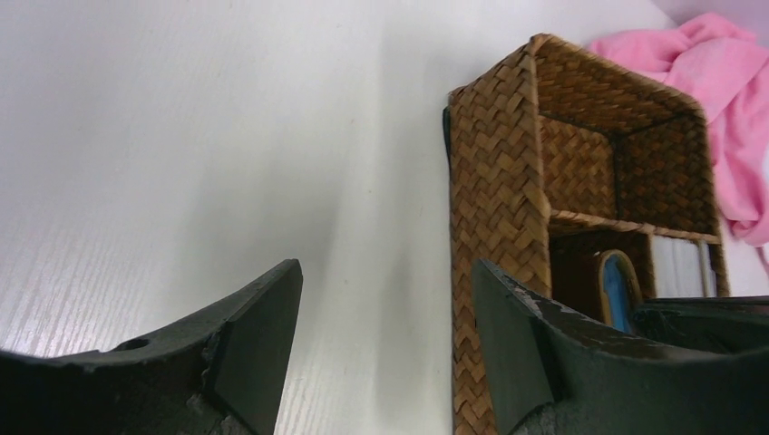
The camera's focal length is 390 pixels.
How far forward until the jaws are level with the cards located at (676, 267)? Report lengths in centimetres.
5.2cm from the fingertips.

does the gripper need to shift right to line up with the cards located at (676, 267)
yes

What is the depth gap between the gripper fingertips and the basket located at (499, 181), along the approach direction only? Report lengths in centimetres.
The basket located at (499, 181): 7.7cm.

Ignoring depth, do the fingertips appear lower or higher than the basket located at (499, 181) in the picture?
The fingertips are lower in the picture.

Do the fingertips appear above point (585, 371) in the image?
Yes.

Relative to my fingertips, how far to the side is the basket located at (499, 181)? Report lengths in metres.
Just about 0.064m to the right.

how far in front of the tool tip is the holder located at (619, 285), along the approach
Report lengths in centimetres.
1.6cm.

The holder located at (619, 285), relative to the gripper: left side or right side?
Right, that's it.

